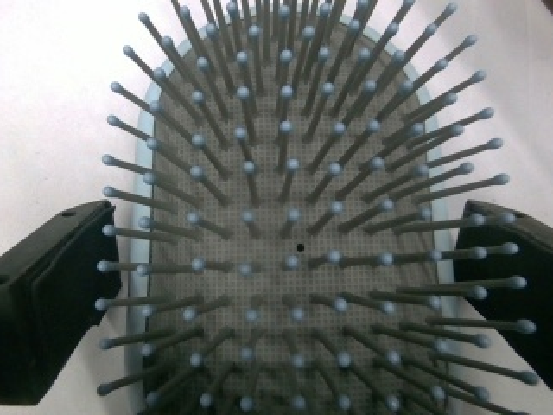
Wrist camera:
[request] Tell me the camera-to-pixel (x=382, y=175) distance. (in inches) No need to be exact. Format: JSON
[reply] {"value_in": 4}
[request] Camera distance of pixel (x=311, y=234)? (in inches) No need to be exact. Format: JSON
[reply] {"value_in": 3}
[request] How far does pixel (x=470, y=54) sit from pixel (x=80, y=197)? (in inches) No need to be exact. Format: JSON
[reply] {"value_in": 5}
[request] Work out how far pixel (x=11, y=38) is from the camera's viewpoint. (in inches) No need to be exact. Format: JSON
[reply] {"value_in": 4}
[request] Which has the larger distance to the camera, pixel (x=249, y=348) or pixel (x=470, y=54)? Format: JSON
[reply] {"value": "pixel (x=470, y=54)"}
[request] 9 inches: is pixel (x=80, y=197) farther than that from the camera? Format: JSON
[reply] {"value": false}
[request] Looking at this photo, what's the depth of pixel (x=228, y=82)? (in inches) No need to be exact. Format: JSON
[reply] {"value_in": 3}
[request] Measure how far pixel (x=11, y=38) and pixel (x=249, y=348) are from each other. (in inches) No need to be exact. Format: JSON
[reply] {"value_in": 4}
